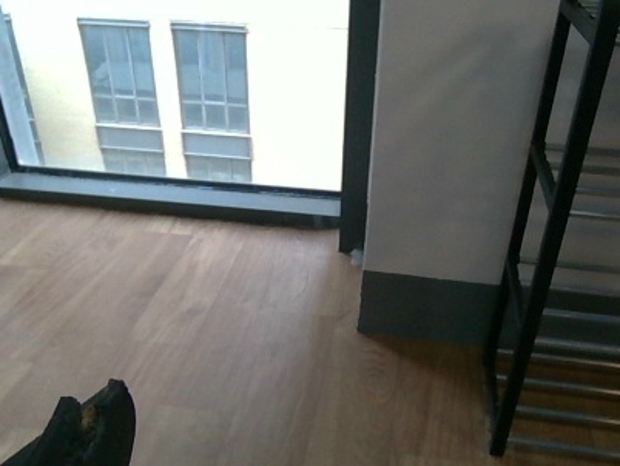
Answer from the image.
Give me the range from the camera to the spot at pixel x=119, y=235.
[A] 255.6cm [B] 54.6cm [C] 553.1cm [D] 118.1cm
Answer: [D]
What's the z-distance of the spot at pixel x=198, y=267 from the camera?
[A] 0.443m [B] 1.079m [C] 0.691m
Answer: [B]
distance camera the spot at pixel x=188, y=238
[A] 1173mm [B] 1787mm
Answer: [A]
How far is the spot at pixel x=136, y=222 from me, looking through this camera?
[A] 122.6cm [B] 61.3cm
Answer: [A]
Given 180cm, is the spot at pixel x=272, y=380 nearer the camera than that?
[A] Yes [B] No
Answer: [A]
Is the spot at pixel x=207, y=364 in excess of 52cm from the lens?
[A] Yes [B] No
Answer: [A]
